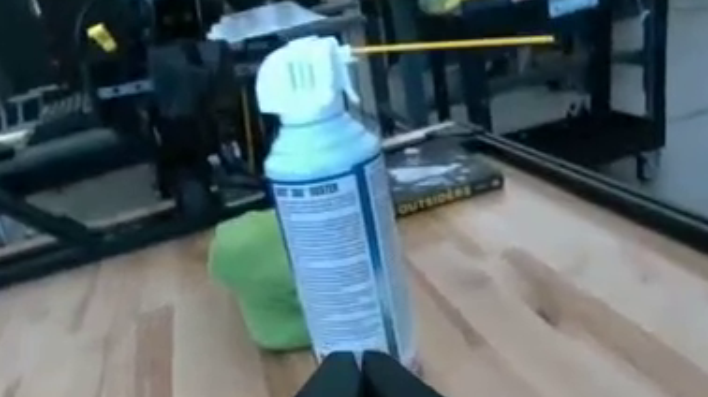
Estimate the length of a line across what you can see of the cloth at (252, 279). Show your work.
Physical size: about 10.4 cm
Edge pixels: (235, 220), (273, 349)
Size in pixels = sqrt((273 - 235)^2 + (349 - 220)^2) = 134 px
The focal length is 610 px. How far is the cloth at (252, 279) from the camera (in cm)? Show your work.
Depth = focal length * physical size / size in pixels = 610 * 10.4 / 134 = 47.3 cm
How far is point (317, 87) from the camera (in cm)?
31.9
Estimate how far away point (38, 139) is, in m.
1.058
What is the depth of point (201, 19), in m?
0.564
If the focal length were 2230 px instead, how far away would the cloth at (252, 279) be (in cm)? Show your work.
Depth = focal length * physical size / size in pixels = 2230 * 10.4 / 134 = 173.1 cm
